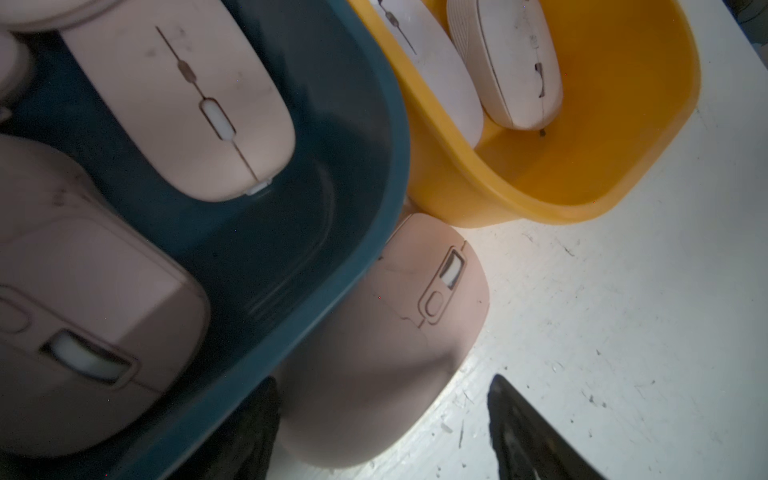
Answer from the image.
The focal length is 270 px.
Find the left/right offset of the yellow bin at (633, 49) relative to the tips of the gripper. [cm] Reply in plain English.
The arm's lateral step to align the jaws with the yellow bin at (633, 49) is 13.9 centimetres to the right.
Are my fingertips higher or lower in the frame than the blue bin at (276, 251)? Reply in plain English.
The fingertips are lower in the frame.
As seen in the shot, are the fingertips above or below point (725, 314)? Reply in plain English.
The fingertips appear below point (725, 314) in the shot.
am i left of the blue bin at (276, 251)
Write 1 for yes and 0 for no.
0
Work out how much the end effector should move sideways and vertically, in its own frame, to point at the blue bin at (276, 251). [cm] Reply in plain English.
The alignment correction needed for the blue bin at (276, 251) in the gripper frame is 4.6 centimetres to the left and 2.9 centimetres up.
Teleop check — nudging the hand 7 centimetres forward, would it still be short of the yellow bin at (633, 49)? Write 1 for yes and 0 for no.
1
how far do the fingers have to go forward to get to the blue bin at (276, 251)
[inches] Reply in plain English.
For the fingertips to be even with the blue bin at (276, 251), the arm must advance 1.6 inches.
